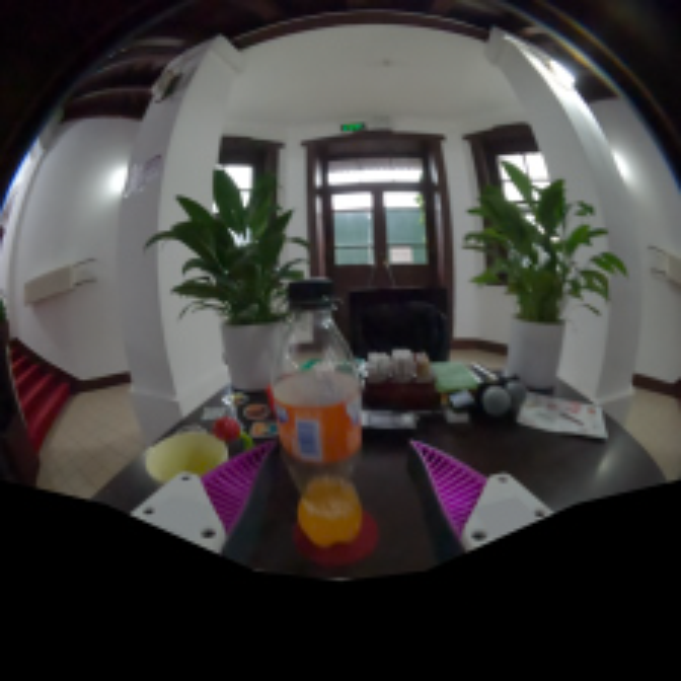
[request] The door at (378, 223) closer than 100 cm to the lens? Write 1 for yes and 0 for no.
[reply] 0
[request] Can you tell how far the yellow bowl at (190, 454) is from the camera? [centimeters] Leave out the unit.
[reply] 24.7
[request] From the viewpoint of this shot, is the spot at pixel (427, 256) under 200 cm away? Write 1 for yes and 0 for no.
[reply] 0
